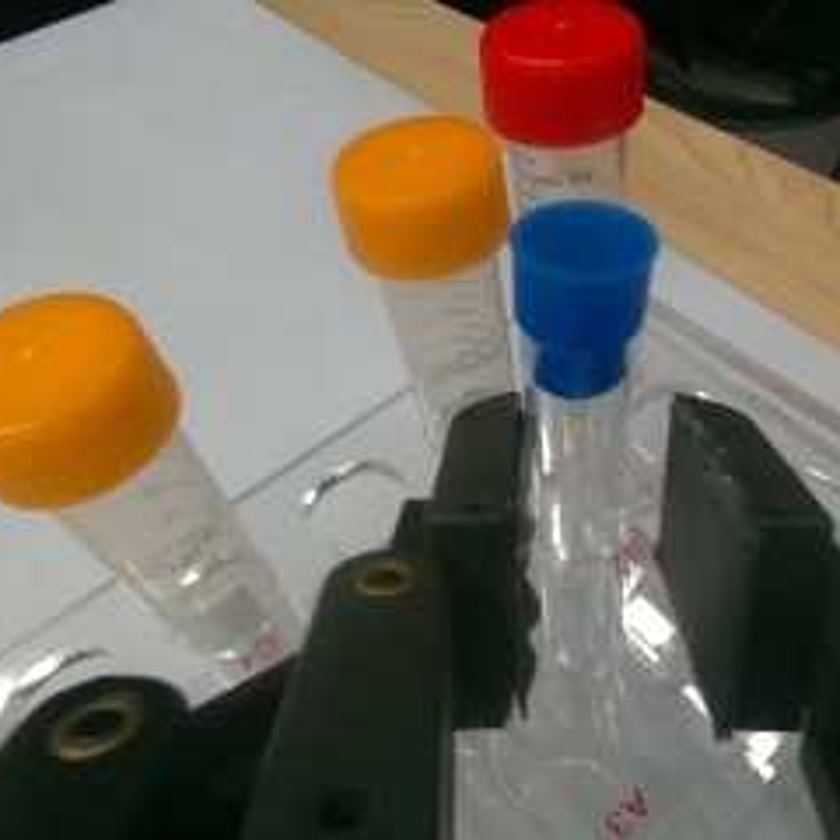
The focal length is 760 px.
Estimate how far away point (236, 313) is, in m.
0.266
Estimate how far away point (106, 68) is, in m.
0.412
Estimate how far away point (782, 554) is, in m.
0.071
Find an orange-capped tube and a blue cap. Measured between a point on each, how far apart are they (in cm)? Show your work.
Orange-capped tube: at (50, 386), depth ≈ 7.0 cm
Blue cap: at (586, 243), depth ≈ 6.9 cm
Gap in the image plane ≈ 5.1 cm
Depth gap = 7.0 - 6.9 = 0.1 cm
Distance = √(gap in the image plane² + depth gap²) = √(5.1² + 0.1²) = 5.1 cm
